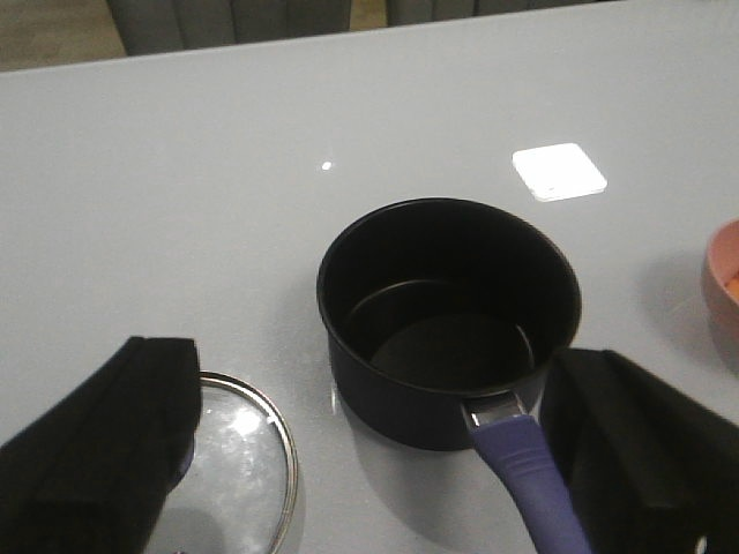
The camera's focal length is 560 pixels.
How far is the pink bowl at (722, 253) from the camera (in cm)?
43.6
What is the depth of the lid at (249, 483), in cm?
37.7
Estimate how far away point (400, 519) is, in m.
0.35
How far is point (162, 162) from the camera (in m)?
0.61
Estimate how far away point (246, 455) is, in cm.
37.7
